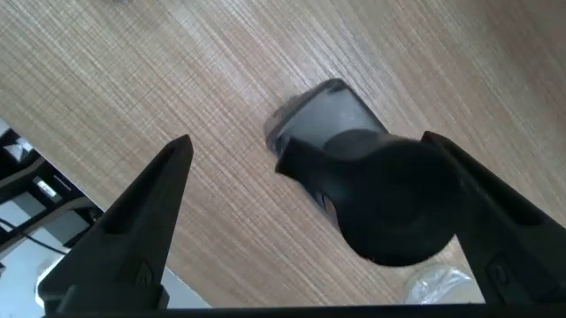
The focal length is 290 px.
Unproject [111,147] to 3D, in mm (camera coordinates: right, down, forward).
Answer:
(-109, -8, 183)

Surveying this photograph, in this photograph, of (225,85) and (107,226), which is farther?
(225,85)

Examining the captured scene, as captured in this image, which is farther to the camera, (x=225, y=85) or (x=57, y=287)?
(x=225, y=85)

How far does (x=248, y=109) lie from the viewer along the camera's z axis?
0.19 meters

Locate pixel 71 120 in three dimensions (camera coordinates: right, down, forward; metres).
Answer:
(-0.132, -0.024, 0.178)

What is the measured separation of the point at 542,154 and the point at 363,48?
16.0cm

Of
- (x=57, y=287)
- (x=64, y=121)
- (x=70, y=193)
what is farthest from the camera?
(x=70, y=193)

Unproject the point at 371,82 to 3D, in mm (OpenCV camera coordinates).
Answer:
(61, -52, 196)

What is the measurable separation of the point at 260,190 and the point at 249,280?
0.07 meters

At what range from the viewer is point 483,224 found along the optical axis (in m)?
0.09

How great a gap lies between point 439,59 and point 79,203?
2.483 feet

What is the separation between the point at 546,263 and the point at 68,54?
0.24 metres

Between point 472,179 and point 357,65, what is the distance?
0.405ft

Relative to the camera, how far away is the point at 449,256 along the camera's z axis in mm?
215

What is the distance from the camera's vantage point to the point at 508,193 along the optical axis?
0.08 meters

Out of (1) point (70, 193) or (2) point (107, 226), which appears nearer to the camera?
(2) point (107, 226)

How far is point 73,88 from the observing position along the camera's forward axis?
0.579 feet

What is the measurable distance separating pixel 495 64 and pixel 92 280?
0.844 feet

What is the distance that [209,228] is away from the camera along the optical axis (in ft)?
0.65

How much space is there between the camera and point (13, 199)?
62.5 cm

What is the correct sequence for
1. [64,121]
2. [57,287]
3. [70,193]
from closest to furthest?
1. [57,287]
2. [64,121]
3. [70,193]

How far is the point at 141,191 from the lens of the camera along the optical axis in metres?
0.09

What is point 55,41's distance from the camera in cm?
17.2
